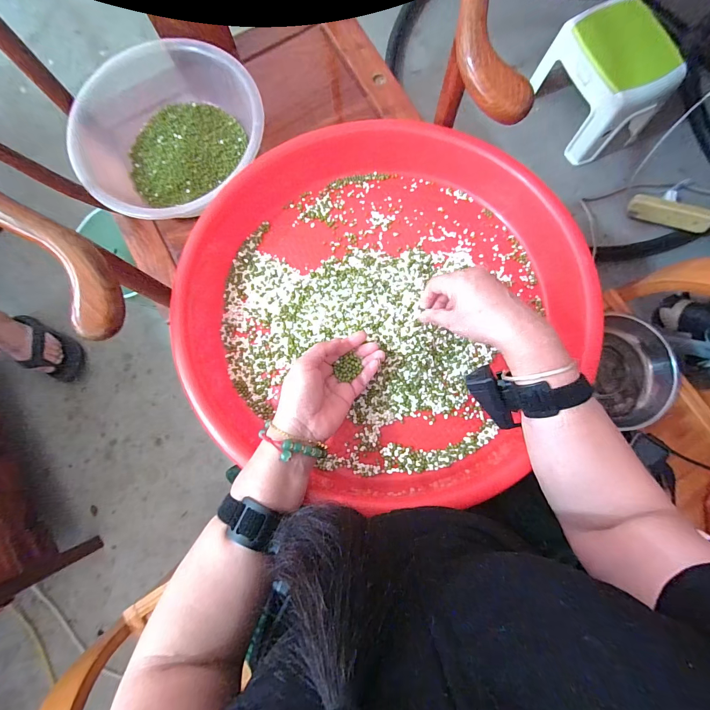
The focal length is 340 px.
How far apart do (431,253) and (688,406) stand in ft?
1.650

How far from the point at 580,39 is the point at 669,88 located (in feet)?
0.909

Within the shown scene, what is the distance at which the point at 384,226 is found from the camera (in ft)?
1.671

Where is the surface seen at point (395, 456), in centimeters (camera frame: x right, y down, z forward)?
(5.1, 12.8, 42.7)

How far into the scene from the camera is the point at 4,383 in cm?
90.6

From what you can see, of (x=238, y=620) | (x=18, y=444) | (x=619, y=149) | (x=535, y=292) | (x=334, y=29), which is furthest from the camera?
(x=619, y=149)

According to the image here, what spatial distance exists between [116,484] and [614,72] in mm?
1666

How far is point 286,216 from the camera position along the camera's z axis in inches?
20.67

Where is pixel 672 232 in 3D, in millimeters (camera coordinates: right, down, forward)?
(886, -341, 946)

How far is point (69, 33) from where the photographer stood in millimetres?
1136

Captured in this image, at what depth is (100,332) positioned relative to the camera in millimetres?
363

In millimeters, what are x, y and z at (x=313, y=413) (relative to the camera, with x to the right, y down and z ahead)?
(-42, 60, 347)

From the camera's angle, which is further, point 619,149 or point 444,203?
point 619,149

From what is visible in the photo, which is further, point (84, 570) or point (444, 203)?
point (84, 570)

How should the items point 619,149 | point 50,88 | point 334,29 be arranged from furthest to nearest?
1. point 619,149
2. point 334,29
3. point 50,88

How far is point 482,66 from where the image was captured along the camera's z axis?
37.9 centimetres

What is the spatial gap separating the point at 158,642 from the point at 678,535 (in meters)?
0.407

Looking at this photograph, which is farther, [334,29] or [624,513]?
[334,29]

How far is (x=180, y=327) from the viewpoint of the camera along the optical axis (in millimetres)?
415

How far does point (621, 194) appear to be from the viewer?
0.956m

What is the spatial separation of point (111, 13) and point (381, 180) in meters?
1.448

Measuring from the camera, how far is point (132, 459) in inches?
36.06

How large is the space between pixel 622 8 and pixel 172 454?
5.107 ft
